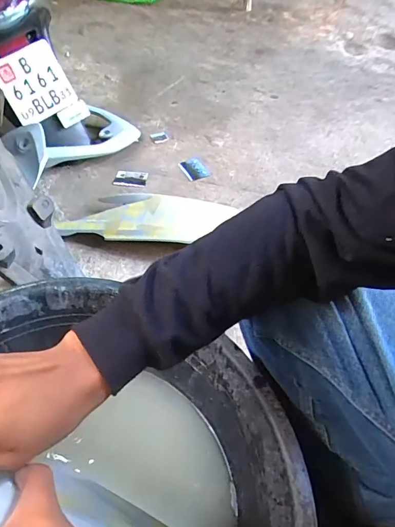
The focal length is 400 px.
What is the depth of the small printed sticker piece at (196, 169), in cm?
110.2
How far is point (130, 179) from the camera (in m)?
1.086
